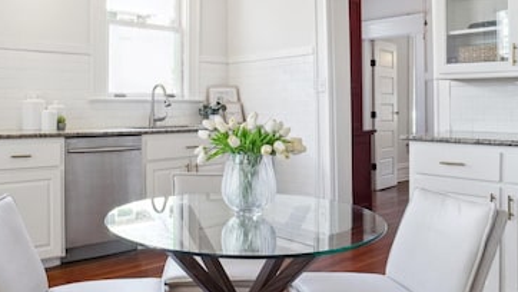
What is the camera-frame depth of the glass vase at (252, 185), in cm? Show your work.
Edges: (248, 153), (248, 215)
Real size parallel to the image plane: about 22.8 cm
Size in the image = 215 - 153 = 62 px
Focal length: about 500 px
Distance from the camera = focal length * real size / size in the image = 500 * 22.8 / 62 = 183.9 cm
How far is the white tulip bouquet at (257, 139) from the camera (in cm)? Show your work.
Edges: (195, 151), (304, 142)
Real size parallel to the image plane: about 39.0 cm
Size in the image = sqrt((304 - 195)^2 + (151 - 142)^2) = 109 px
Distance from the camera = focal length * real size / size in the image = 500 * 39.0 / 109 = 178.9 cm
